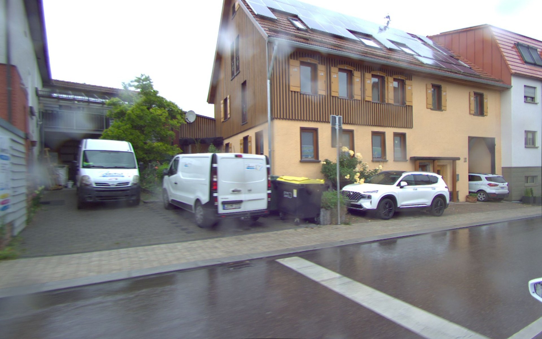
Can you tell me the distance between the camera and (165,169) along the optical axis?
940 centimetres

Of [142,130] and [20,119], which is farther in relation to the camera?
[142,130]

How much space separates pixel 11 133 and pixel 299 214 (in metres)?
7.29

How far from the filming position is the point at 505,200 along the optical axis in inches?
653

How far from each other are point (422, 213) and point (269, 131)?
265 inches

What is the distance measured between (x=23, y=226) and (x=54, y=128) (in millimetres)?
9383

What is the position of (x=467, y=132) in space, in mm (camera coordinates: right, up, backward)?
(11794, 2307, -16868)

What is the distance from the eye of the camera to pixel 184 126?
18123mm

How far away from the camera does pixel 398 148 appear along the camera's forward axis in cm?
1457

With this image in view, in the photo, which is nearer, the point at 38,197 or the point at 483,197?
the point at 38,197

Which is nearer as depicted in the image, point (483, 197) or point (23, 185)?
point (23, 185)

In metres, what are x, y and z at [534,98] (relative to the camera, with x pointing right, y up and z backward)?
(17.76, 4.80, -18.90)

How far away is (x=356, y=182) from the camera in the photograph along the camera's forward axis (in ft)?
34.9

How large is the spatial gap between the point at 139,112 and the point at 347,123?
34.2ft

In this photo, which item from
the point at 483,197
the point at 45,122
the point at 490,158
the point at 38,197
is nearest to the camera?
the point at 38,197

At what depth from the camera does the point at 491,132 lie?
17.9 meters

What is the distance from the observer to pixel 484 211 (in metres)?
11.9

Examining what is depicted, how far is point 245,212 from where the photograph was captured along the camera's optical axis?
719 cm

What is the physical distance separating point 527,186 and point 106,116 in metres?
26.4

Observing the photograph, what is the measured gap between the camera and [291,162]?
11.5m

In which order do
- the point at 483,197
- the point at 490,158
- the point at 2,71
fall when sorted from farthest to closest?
the point at 490,158, the point at 483,197, the point at 2,71

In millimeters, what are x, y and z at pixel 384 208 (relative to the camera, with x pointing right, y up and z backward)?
(3869, -1223, -9689)

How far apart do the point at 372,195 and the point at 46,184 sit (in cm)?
1531
